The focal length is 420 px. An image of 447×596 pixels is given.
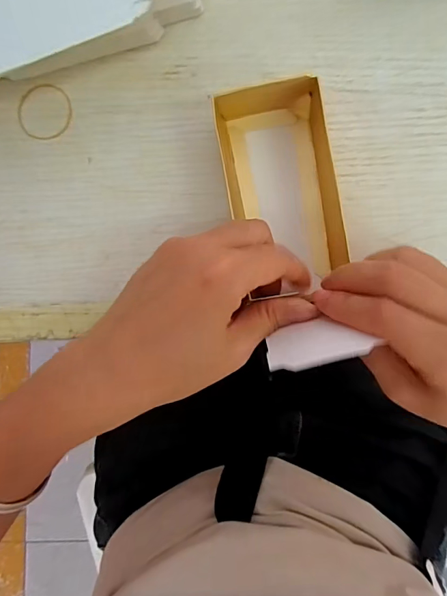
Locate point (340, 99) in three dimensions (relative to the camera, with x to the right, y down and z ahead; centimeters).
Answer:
(7.1, -12.2, 24.6)

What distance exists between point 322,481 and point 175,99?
1.046 feet

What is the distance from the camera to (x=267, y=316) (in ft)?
0.690

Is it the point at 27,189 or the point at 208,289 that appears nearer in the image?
the point at 208,289

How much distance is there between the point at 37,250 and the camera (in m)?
0.251

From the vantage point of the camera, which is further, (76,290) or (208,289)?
(76,290)

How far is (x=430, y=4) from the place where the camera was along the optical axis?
24.8 cm

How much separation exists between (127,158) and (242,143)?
2.79 inches

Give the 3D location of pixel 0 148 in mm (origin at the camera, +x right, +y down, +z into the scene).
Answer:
(-138, -93, 255)

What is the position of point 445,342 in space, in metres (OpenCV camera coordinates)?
(0.092, 0.018, 0.173)

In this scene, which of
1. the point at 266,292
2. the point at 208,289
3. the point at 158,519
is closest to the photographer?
the point at 208,289

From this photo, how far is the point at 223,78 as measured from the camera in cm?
25.3

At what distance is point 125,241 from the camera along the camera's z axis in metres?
0.247

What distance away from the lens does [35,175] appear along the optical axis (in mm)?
253

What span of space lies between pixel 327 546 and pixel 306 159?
27.5cm

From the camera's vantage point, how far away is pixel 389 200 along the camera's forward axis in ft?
0.796

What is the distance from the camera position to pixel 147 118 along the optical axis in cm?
25.1

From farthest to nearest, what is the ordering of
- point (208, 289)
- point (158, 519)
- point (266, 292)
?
point (158, 519) > point (266, 292) > point (208, 289)

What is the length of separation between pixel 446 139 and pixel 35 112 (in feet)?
0.829

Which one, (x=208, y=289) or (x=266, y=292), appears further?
(x=266, y=292)

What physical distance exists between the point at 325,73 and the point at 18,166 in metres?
0.198

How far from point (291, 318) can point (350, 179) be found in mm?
96

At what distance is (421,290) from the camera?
0.179 metres
